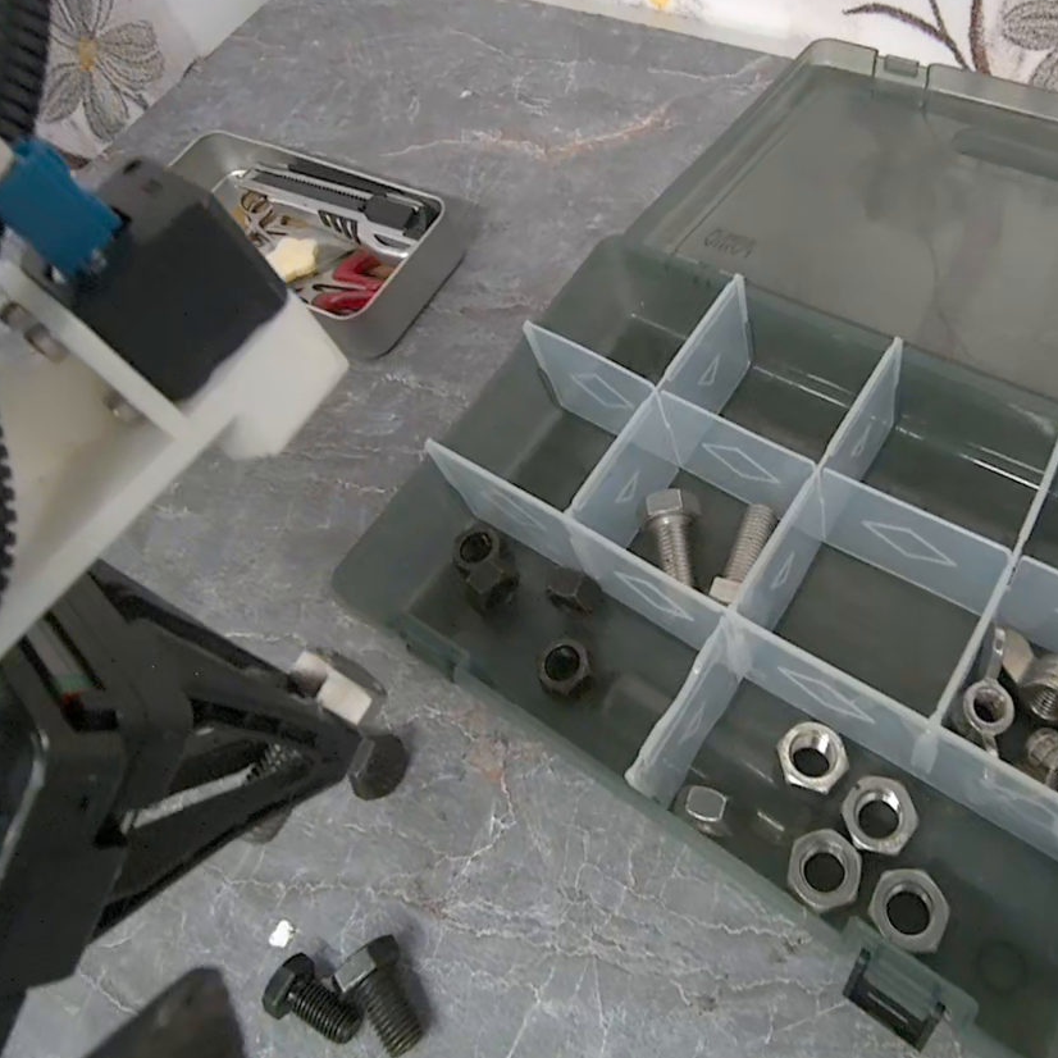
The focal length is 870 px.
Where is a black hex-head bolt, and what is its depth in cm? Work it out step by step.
Pixel: (373, 967)
Opposite edges: (358, 951), (421, 1037)
Size in the image = sqrt((421 - 358)^2 + (1037 - 951)^2) = 107 px
Physical size: about 3.4 cm
Depth = focal length * physical size / size in the image = 870 * 3.4 / 107 = 27.6 cm
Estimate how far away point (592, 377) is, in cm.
37.3
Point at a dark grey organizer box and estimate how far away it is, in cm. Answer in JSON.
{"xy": [885, 578], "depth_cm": 34.9}
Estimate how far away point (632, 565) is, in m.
0.314
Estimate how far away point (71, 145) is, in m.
0.630
